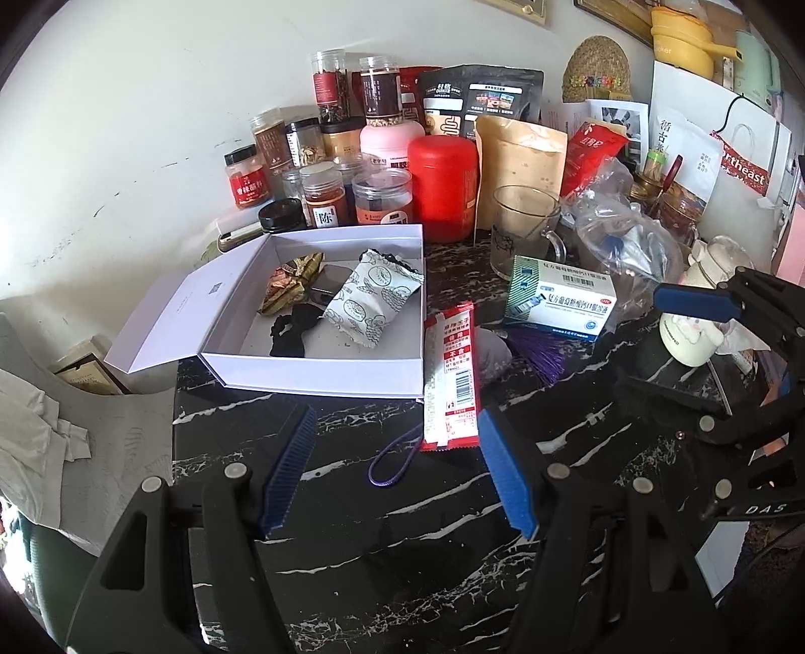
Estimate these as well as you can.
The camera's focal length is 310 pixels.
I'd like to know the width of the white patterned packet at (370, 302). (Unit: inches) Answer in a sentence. Edge to edge, the white patterned packet at (370, 302) spans 2.5 in.
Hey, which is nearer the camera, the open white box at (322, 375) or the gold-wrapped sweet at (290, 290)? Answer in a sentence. Between the open white box at (322, 375) and the gold-wrapped sweet at (290, 290), the one more in the foreground is the open white box.
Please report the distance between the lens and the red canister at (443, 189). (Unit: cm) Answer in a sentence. The red canister at (443, 189) has a depth from the camera of 40.0 cm.
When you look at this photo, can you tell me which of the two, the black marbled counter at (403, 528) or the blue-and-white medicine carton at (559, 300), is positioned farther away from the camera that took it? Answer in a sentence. Between the black marbled counter at (403, 528) and the blue-and-white medicine carton at (559, 300), the more distant from the lens is the blue-and-white medicine carton.
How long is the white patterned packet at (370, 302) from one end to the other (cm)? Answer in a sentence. In real life, the white patterned packet at (370, 302) is about 9.9 cm long.
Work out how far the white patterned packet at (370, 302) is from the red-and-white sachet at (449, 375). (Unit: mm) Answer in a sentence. The Euclidean distance from the white patterned packet at (370, 302) to the red-and-white sachet at (449, 375) measures 110 mm.
